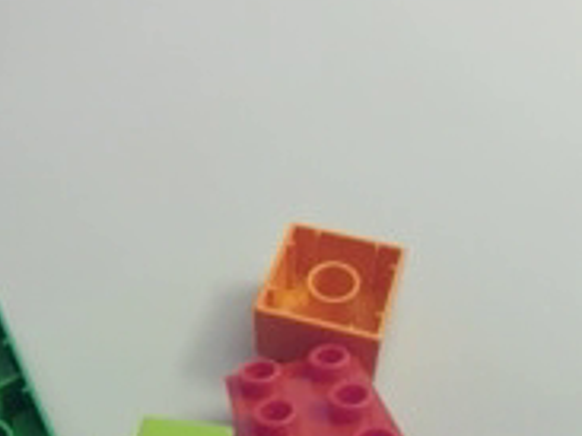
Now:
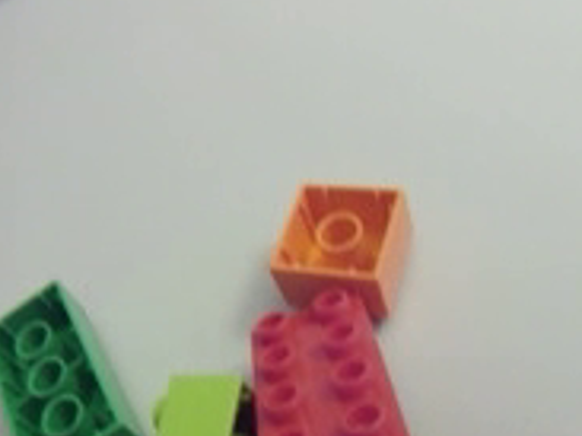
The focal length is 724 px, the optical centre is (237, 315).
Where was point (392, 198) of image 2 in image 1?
[395, 256]
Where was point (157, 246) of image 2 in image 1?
[99, 264]
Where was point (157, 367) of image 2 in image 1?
[103, 403]
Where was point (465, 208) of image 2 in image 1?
[450, 280]
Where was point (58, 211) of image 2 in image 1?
out of view
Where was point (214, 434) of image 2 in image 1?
out of view
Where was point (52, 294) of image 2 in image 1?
out of view
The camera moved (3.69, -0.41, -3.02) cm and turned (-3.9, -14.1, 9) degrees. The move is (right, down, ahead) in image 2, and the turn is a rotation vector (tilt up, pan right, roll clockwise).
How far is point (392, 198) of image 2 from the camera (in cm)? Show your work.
Same point in image 1: (395, 256)
Lens distortion: small
Corrected for the turn = (395, 256) rotated by (3.9, 14.1, -9) degrees = (581, 157)
Disparity in x = 581 − 392 = 189 px
Pixels from centre = 581 − 237 = 344 px
Depth = (focal length × move right − pixels from centre × move ahead) / disparity = (724 × 3.69 − 344 × (-3.02)) / 189 = (2671.56 − (-1038.88)) / 189 = 3710.44 / 189 = 19.6 cm
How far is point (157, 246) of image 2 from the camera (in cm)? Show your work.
Same point in image 1: (99, 264)
Lens distortion: small
Corrected for the turn = (99, 264) rotated by (3.9, 14.1, -9) degrees = (268, 224)
Disparity in x = 268 − 157 = 111 px
Pixels from centre = 268 − 237 = 31 px
Depth = (focal length × move right − pixels from centre × move ahead) / disparity = (724 × 3.69 − 31 × (-3.02)) / 111 = (2671.56 − (-93.62)) / 111 = 2765.18 / 111 = 24.9 cm
